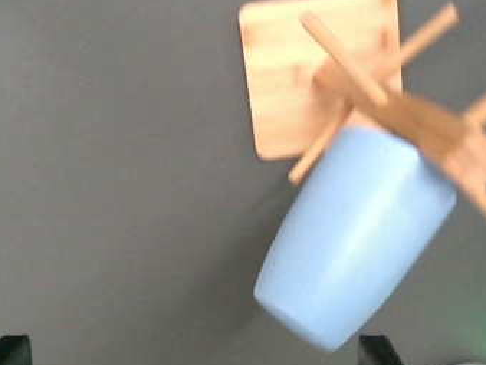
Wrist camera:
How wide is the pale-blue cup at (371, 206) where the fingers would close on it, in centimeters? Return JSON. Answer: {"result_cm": 6.7}
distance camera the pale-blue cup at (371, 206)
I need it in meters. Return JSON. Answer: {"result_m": 0.279}
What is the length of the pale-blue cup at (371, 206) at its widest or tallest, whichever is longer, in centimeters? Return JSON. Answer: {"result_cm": 11.2}
